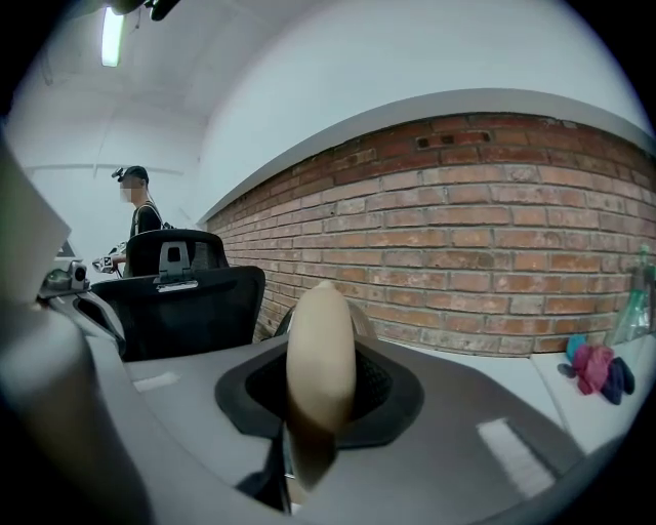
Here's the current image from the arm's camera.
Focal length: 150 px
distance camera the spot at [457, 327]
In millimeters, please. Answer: About 343 millimeters.
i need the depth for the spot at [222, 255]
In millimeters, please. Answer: About 459 millimeters.
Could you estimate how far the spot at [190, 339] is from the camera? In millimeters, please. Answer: About 331 millimeters.
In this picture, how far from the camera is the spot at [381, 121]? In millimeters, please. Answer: About 364 millimeters.
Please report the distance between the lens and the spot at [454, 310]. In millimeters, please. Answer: About 351 millimeters.
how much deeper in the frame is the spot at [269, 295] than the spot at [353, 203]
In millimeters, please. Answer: About 347 millimeters.
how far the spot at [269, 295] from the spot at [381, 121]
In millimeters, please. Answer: About 960 millimeters.
